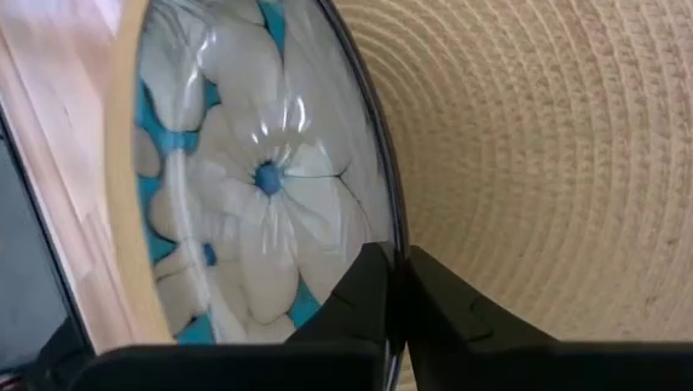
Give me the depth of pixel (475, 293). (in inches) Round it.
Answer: 3 in.
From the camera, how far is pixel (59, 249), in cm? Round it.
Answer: 34 cm.
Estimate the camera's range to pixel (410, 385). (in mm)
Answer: 157 mm.
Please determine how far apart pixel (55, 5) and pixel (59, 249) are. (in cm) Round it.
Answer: 20 cm.
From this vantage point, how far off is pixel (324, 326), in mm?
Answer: 63 mm.
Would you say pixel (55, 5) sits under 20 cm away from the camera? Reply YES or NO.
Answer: NO.
